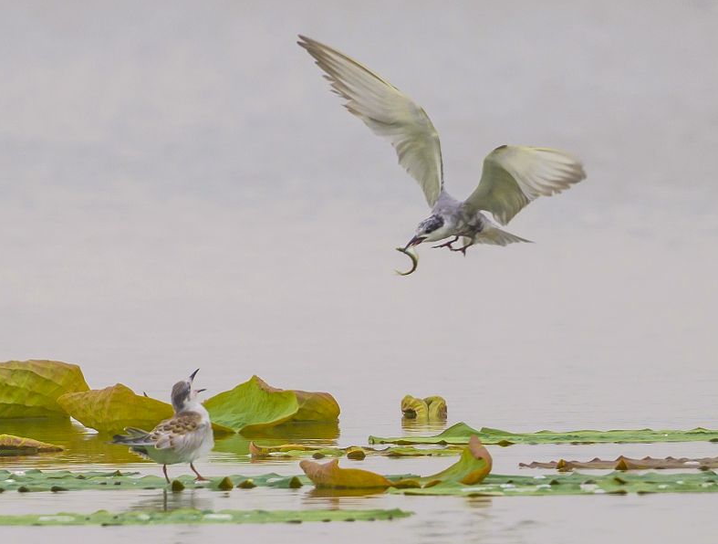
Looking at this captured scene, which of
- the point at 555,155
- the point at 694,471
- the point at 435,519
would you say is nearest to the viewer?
the point at 435,519

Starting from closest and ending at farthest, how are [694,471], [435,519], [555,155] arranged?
[435,519], [694,471], [555,155]

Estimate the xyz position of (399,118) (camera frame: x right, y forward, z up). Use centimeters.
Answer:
(37, 1484, 140)

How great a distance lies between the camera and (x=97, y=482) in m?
10.2

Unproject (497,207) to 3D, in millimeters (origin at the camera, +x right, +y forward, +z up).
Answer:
(1263, 14811, 586)

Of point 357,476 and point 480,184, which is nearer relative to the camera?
point 357,476

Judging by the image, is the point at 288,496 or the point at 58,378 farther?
the point at 58,378

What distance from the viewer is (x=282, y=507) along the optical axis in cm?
900

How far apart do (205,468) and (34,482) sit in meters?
1.50

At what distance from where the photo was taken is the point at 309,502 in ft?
30.2

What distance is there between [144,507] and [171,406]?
16.2 ft

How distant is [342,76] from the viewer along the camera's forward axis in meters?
14.7

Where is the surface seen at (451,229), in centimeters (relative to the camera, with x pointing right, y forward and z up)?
(82, 1448, 38)

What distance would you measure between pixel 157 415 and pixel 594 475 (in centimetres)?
516

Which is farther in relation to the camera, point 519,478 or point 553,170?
point 553,170

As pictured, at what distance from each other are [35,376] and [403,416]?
11.7ft

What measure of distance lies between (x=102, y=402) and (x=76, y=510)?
16.4 feet

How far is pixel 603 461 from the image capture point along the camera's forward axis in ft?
35.0

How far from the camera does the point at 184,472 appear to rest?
11072 millimetres

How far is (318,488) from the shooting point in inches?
385

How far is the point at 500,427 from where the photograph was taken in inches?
560

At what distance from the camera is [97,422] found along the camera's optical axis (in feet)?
46.4

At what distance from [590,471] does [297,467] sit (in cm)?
215
